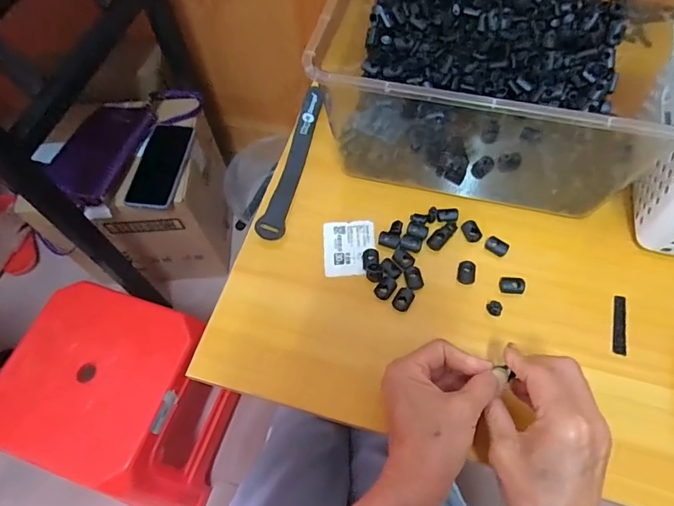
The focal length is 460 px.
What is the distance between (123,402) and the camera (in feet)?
2.028

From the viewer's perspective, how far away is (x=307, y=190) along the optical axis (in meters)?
0.477

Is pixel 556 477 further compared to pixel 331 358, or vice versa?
pixel 331 358

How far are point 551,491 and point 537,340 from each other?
0.145m

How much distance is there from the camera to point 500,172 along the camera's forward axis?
45.5 centimetres

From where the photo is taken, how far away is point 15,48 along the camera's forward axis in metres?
0.530

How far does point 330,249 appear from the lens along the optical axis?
17.28 inches

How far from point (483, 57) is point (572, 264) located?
0.240 m

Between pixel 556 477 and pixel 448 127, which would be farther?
pixel 448 127

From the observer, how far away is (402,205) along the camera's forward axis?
17.91 inches

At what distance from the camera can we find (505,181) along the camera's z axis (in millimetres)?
450

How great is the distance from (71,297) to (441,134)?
559 millimetres

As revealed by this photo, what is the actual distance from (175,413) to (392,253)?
0.429m

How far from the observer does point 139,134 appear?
32.27 inches

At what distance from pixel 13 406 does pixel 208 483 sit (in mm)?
350

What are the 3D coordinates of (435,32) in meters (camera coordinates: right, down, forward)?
(0.105, -0.237, 0.492)

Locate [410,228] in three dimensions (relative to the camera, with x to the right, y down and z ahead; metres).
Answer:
(0.071, -0.023, 0.442)

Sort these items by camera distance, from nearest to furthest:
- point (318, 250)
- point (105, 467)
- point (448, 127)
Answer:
point (318, 250)
point (448, 127)
point (105, 467)

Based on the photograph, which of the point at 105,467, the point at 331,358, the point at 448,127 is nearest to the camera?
the point at 331,358

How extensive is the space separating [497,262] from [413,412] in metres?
0.186

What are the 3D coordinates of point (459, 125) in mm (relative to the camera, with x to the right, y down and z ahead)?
(130, -135, 485)

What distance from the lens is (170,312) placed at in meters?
0.679

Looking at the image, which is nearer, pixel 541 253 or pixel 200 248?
pixel 541 253
